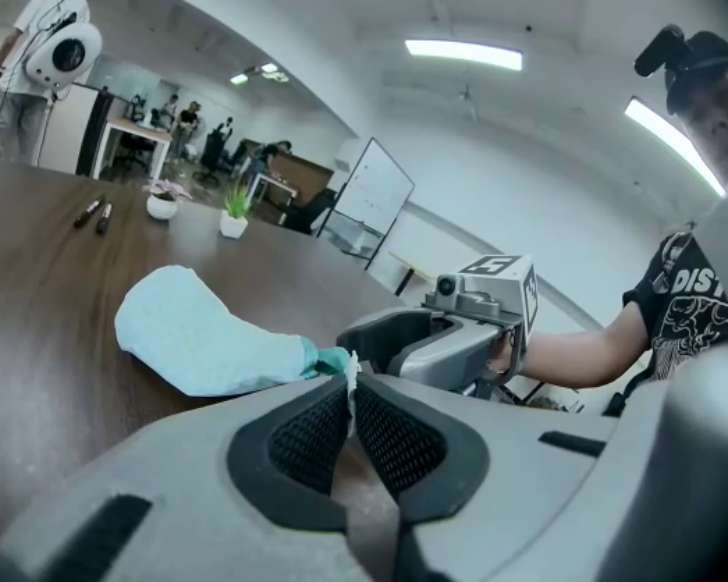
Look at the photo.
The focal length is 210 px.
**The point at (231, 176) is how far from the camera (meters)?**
4.29m

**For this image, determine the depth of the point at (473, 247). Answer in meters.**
2.63m

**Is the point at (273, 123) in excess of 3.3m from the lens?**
Yes

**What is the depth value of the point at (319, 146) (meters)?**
3.75m

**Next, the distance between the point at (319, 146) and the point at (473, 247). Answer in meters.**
3.59m

